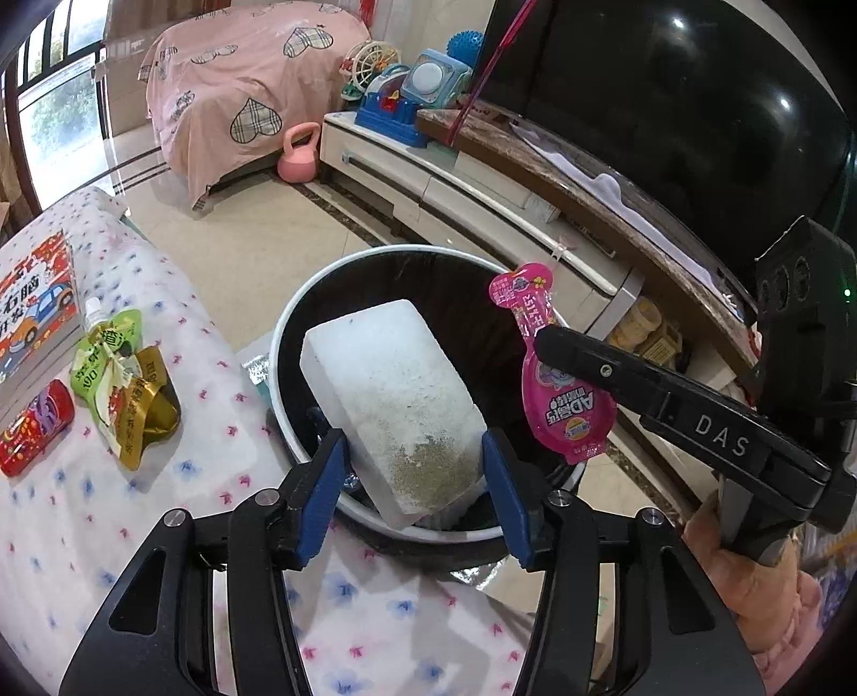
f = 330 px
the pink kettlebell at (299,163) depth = 1.117 m
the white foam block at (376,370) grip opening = 0.046 m
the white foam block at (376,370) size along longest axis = 0.077 m
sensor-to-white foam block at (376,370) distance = 0.114 m
